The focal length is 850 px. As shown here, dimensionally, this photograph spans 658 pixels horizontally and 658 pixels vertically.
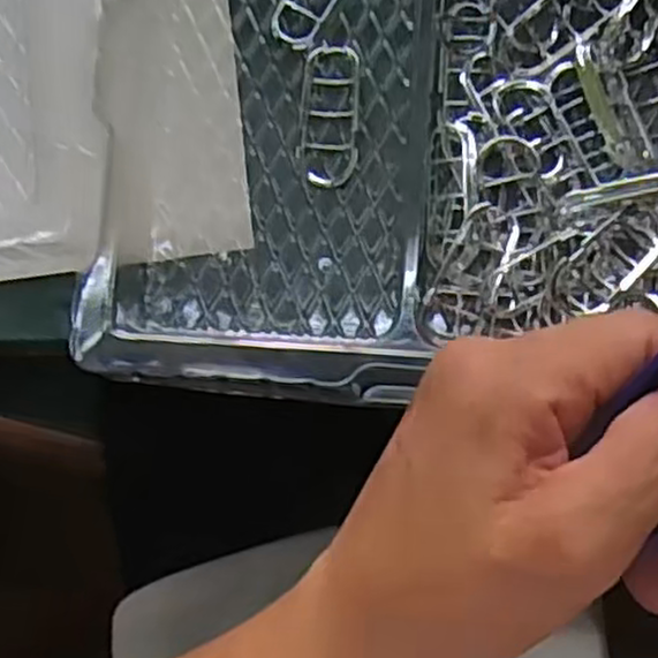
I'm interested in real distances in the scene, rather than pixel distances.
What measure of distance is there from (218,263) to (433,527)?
0.493 feet

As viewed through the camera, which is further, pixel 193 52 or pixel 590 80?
pixel 193 52

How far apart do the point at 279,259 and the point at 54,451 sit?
0.399 meters

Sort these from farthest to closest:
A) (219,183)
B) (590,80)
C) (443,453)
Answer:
(219,183) > (590,80) > (443,453)

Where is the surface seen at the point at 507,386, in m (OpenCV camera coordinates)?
(0.046, 0.015, 0.215)

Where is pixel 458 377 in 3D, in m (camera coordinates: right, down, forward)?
(0.034, 0.013, 0.225)

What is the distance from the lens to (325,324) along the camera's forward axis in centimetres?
31.7

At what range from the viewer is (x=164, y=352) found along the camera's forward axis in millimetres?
302

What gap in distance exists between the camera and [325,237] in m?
0.321

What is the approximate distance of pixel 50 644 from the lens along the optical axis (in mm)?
654

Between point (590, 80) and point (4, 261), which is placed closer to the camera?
point (590, 80)

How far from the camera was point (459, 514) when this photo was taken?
0.693 ft

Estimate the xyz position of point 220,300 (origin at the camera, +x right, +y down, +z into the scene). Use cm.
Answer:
(-4.1, -1.1, 32.3)

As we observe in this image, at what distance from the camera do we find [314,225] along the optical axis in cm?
32.2

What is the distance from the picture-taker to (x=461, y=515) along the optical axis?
0.693 feet

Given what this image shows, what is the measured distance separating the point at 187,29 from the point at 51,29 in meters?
0.052

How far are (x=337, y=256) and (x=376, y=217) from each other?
0.021 m

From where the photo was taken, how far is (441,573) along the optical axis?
0.698 ft

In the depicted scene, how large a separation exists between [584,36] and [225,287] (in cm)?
16.1

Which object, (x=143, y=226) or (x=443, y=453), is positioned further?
(x=143, y=226)

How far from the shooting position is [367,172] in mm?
319

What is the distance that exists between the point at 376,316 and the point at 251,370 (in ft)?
0.168

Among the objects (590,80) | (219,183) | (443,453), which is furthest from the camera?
(219,183)
